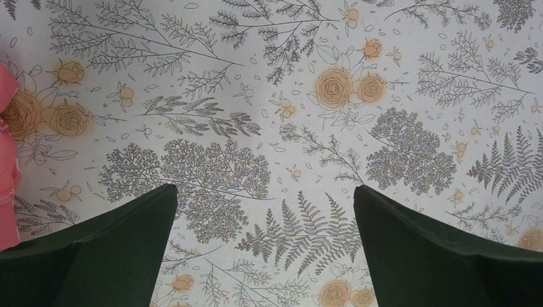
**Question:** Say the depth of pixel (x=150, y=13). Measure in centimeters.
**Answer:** It's roughly 24.4 centimeters from the lens.

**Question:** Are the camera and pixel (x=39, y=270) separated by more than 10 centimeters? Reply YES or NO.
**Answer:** NO

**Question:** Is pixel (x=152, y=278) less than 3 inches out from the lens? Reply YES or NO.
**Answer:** NO

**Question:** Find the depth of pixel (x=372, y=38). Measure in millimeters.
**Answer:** Roughly 293 millimeters.

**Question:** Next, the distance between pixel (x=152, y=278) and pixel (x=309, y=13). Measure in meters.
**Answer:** About 0.252 meters, straight-line.

